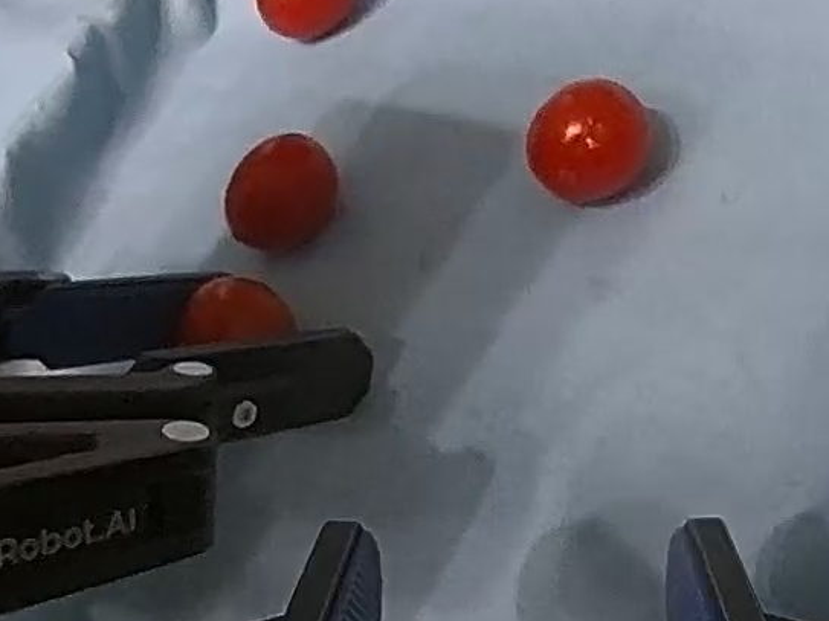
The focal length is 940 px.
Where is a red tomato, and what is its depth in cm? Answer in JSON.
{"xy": [591, 135], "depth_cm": 19.4}
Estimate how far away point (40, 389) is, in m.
0.127
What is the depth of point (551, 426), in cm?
17.8
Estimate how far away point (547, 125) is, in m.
0.199
